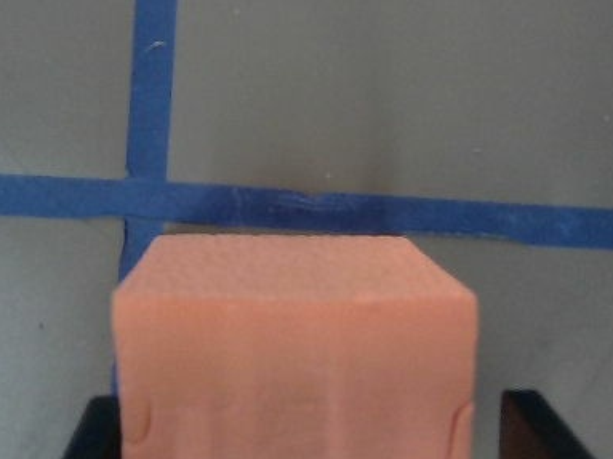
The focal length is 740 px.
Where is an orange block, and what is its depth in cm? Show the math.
Pixel: (296, 368)
Endpoints: (119, 385), (472, 385)
Apparent size = 472 − 119 = 353 px
Actual size ≈ 5.9 cm
Distance = focal length × actual size / apparent size = 740 × 5.9 / 353 = 12.4 cm
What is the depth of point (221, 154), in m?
0.179
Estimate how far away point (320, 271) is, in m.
0.139
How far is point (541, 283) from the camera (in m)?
0.180
